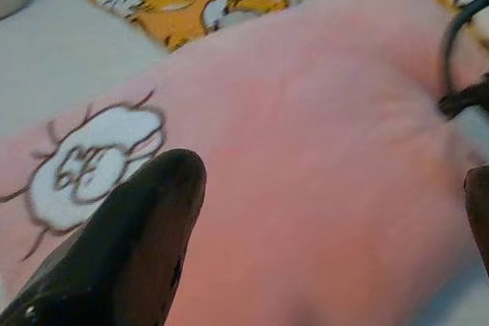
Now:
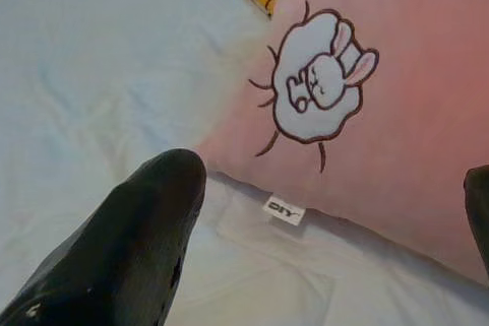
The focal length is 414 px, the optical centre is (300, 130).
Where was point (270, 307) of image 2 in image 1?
out of view
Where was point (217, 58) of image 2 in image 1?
hidden
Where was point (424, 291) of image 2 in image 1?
hidden
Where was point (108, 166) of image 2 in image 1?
hidden
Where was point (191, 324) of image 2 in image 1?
out of view
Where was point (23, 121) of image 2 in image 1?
out of view
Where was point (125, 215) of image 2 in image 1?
on the gripper
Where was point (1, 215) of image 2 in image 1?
out of view
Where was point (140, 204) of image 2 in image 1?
on the gripper
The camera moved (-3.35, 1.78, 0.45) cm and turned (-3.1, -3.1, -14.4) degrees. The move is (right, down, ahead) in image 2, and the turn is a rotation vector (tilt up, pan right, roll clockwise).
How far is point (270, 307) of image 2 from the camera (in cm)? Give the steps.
Match in image 1: out of view, so can't triangulate
Estimated depth ≈ 25.8 cm
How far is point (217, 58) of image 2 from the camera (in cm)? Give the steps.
Match in image 1: hidden, so can't triangulate
Estimated depth ≈ 46.5 cm
